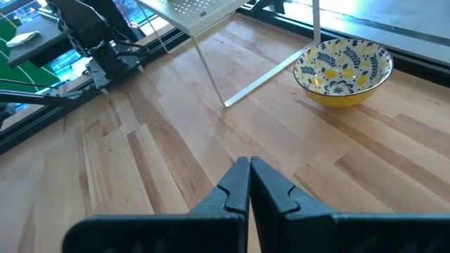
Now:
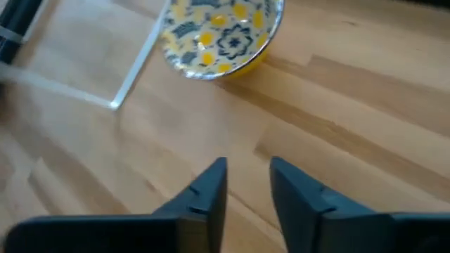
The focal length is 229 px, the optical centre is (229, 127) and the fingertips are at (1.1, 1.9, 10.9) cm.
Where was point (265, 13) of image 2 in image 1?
[369, 77]
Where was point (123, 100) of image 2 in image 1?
[233, 103]
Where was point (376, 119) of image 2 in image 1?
out of view
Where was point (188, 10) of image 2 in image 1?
[314, 60]
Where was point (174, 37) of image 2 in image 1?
[300, 70]
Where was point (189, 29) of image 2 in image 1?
[308, 72]
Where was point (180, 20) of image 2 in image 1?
[307, 63]
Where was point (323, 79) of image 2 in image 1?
[405, 129]
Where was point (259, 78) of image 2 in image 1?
[350, 117]
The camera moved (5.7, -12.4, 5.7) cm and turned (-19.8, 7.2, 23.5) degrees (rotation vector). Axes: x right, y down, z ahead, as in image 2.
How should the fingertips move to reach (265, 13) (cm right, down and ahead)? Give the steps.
In image 1: (369, 77)
Lens distortion: small
With the camera's turn undone = (369, 77) rotated by (19.8, -7.2, -23.5) degrees = (303, -64)
Disparity in y = -64 - 13 = -77 px
Pixels from centre = -64 - 127 = -191 px
Depth = (focal length · move down - pixels from centre · move ahead) / disparity = (229 · (-12.4) - (-191) · 5.7) / (-77) = (-2839.6 - (-1088.7)) / (-77) = -1750.9 / (-77) = 22.7 cm
Right of the camera = (x - centre x) · depth / focal length = (265 - 229) · 22.7 / 229 = 3.6 cm
Down from the camera = (y - centre y) · depth / focal length = (13 - 127) · 22.7 / 229 = -11.3 cm
From the fingertips = (right, down, depth) - fingertips = (3.6, -11.3, 22.7) - (1.1, 1.9, 10.9) = (2.5, -13.2, 11.8) cm
Is that point where the fingertips would close? no
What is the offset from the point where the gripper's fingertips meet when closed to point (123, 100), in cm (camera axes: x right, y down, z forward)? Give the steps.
In image 1: (233, 103)
Lens distortion: small
With the camera's turn undone = (233, 103) rotated by (19.8, -7.2, -23.5) degrees = (175, 25)
Disparity in y = 25 - 100 = -75 px
Pixels from centre = 25 - 127 = -102 px
Depth = (focal length · move down - pixels from centre · move ahead) / disparity = (229 · (-12.4) - (-102) · 5.7) / (-75) = (-2839.6 - (-581.4)) / (-75) = -2258.2 / (-75) = 30.1 cm
Right of the camera = (x - centre x) · depth / focal length = (123 - 229) · 30.1 / 229 = -13.9 cm
Down from the camera = (y - centre y) · depth / focal length = (100 - 127) · 30.1 / 229 = -3.5 cm
From the fingertips = (right, down, depth) - fingertips = (-13.9, -3.5, 30.1) - (1.1, 1.9, 10.9) = (-15.0, -5.4, 19.2) cm
Is that point where the fingertips would close? no
